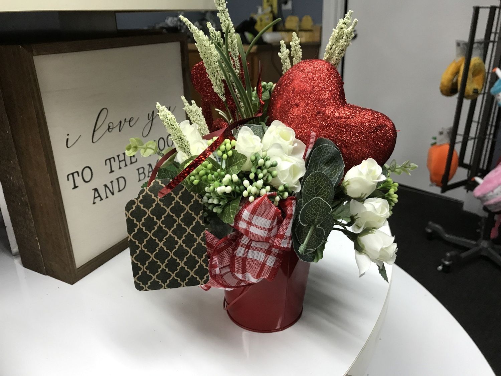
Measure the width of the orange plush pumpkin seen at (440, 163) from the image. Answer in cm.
9.6 cm
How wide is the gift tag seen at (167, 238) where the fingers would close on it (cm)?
7.7 cm
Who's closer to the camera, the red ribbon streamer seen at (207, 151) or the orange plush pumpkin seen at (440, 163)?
The red ribbon streamer
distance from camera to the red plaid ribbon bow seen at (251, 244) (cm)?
56.9 cm
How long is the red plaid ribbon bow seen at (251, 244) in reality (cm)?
12.6 cm
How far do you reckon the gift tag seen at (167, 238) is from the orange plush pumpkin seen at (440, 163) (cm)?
137.4 cm
